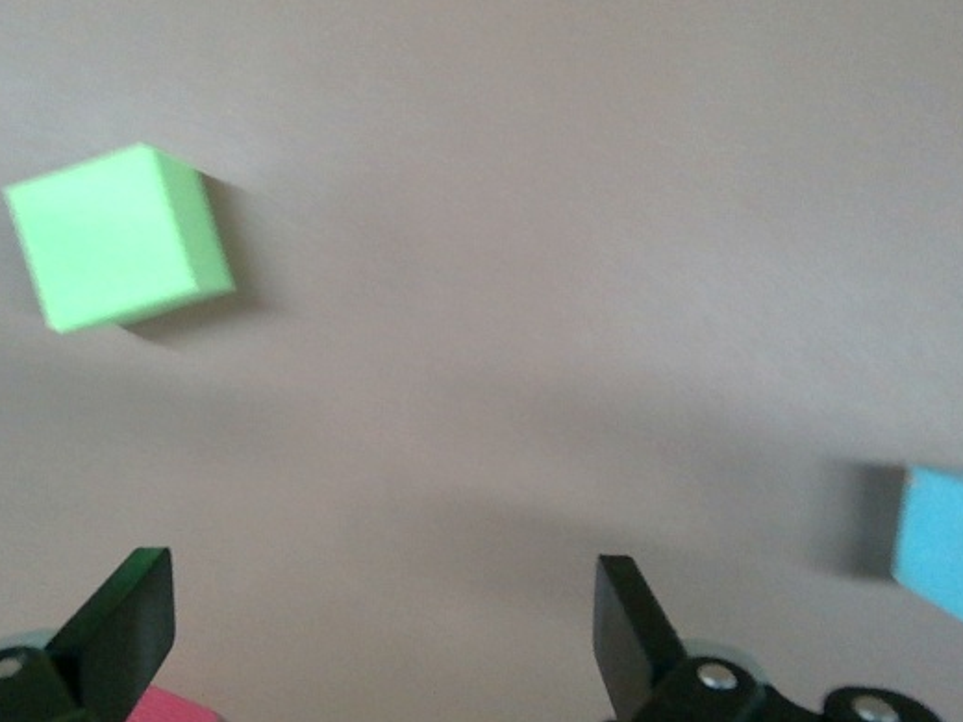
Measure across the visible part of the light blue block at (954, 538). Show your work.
Real size ≈ 6.3 cm
Endpoints: (954, 473), (954, 615)
Size in the image = 615 − 473 = 142 px
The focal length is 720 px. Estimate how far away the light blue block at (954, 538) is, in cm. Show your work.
Depth = focal length × real size ÷ size in the image = 720 × 6.3 ÷ 142 = 31.9 cm
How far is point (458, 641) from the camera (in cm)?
35.7
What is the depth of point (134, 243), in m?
0.287
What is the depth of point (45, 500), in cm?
35.1
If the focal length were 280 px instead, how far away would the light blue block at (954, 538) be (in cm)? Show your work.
Depth = focal length × real size ÷ size in the image = 280 × 6.3 ÷ 142 = 12.4 cm
